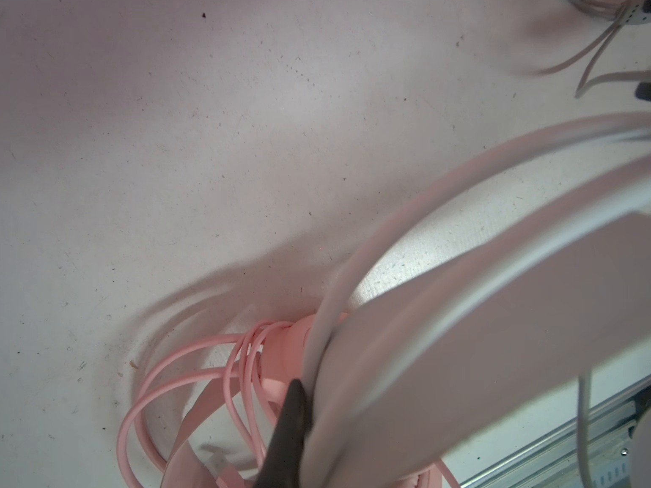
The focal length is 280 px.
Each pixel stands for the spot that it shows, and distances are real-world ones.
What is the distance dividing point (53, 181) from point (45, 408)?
163 mm

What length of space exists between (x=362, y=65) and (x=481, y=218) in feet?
0.512

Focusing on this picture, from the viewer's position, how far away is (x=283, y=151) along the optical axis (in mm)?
202

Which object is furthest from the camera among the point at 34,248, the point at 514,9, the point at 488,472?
the point at 488,472

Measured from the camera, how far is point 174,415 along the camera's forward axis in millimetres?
234

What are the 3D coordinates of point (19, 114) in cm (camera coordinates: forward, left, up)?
(16.1, 18.7, 7.4)

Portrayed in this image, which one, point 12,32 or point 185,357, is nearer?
point 12,32

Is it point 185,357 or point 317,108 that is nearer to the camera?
point 317,108

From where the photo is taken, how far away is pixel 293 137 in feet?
0.662

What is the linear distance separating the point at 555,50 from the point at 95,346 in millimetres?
416

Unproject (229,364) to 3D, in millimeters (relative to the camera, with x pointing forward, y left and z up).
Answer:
(172, 60, -69)

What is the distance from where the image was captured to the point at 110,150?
0.579ft

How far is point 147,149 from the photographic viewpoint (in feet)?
0.596

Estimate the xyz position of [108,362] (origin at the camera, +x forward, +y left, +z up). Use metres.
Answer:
(0.210, 0.167, -0.084)

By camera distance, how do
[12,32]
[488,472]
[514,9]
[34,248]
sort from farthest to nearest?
1. [488,472]
2. [514,9]
3. [34,248]
4. [12,32]

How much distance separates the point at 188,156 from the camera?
0.188 m

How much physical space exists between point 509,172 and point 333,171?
6.10 inches

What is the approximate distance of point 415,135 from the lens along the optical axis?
0.732 ft

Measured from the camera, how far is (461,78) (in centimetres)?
22.1

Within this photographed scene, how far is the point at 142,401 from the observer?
0.638ft

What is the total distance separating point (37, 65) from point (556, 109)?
0.375 metres

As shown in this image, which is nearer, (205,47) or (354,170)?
(205,47)

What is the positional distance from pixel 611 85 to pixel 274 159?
0.293m
